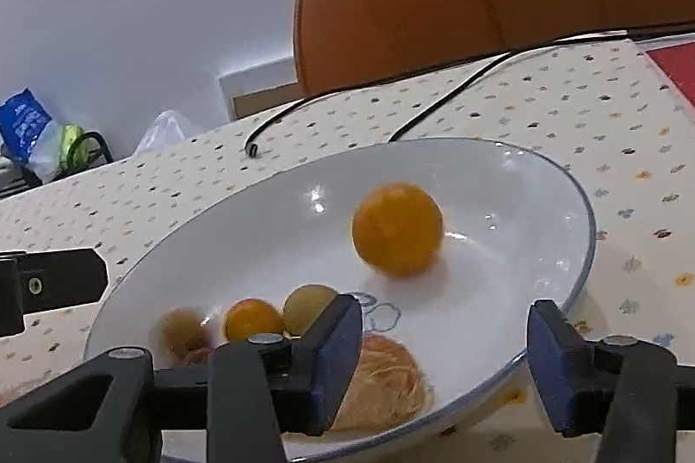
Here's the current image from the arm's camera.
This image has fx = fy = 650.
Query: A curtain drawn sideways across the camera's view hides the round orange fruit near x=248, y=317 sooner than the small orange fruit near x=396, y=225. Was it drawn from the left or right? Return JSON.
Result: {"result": "left"}
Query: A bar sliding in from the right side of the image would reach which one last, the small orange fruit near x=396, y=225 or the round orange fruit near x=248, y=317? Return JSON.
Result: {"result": "the round orange fruit"}
